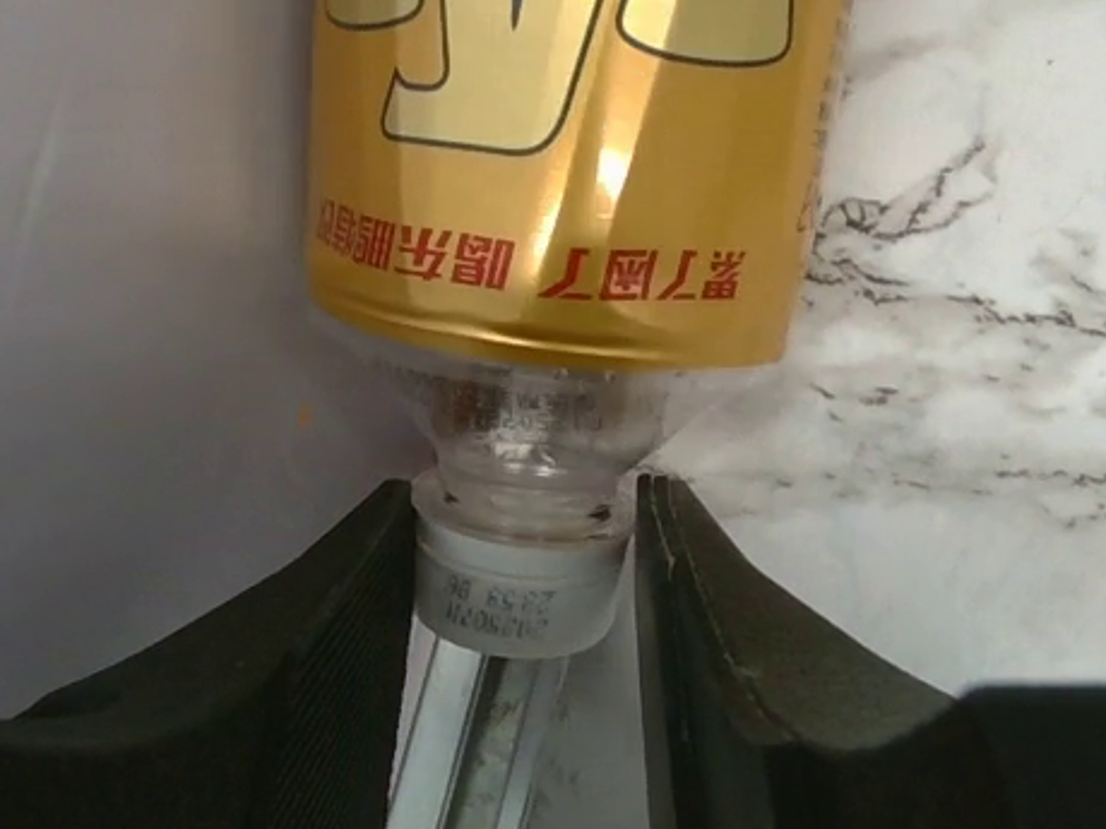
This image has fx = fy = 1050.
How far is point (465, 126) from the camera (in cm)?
11.0
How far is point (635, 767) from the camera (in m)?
0.154
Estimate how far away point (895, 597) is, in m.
0.150
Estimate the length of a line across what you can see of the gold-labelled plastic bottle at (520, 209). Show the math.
Real size ≈ 5.8 cm
Opposite edges: (311, 199), (806, 225)
Size in the image = sqrt((806 - 311)^2 + (225 - 199)^2) = 496 px
